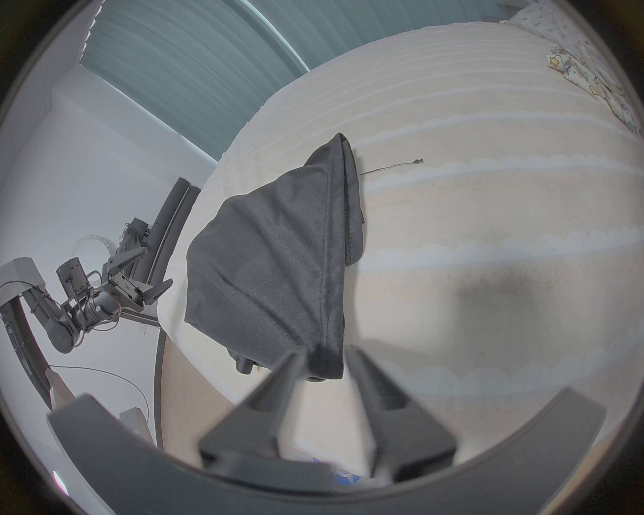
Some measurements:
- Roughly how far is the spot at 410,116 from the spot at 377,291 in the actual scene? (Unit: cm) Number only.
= 20.9
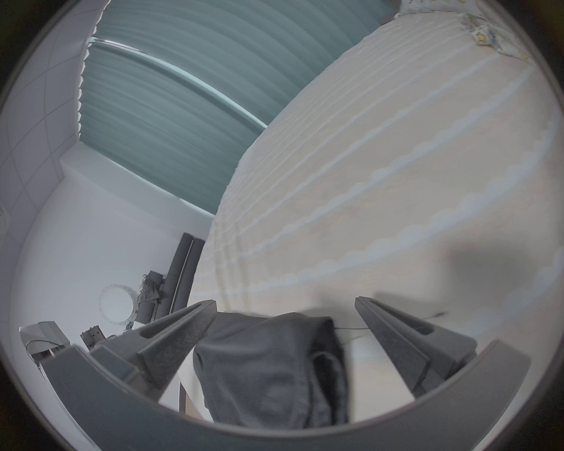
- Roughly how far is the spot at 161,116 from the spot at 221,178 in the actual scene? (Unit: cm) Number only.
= 99.6
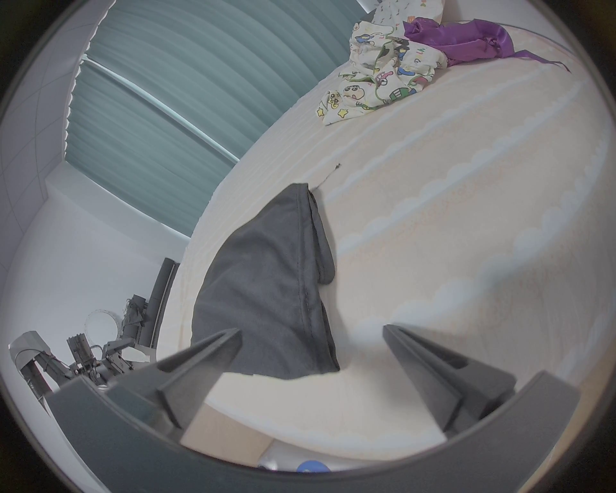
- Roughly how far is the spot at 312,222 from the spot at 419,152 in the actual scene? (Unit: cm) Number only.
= 13.2
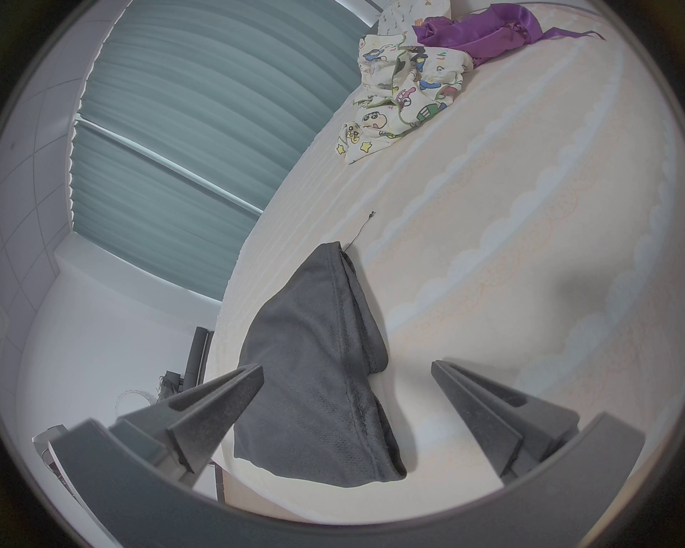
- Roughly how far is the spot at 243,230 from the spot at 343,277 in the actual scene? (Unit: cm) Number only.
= 189.1
